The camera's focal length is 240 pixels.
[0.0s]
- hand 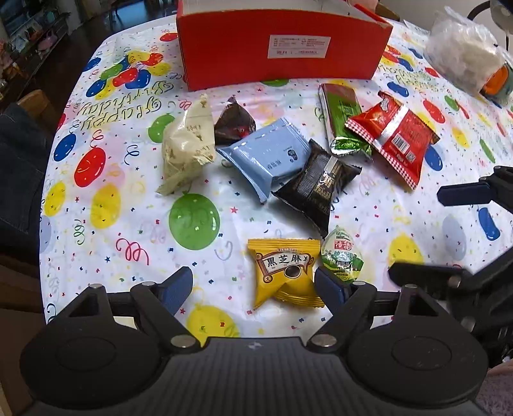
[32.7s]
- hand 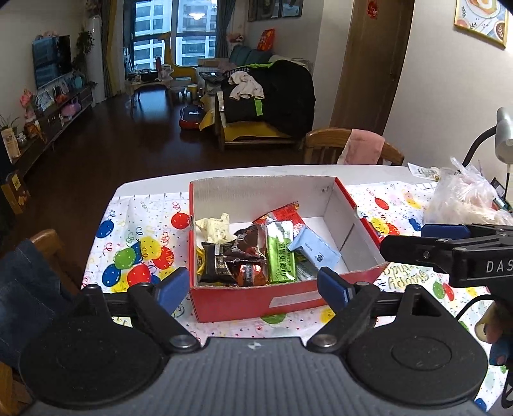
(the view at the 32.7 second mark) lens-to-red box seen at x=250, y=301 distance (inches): 11
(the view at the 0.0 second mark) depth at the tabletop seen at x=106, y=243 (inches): 7
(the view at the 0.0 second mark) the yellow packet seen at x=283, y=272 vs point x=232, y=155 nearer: yellow packet seen at x=283, y=272
